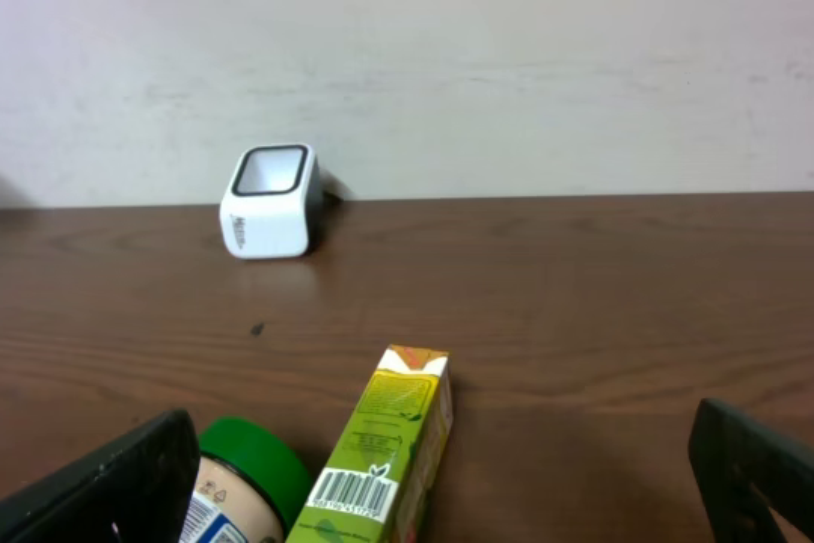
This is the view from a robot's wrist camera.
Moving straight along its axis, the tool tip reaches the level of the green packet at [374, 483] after 7.9 centimetres.
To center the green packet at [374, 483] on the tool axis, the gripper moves 2.6 centimetres left and 9.8 centimetres down.
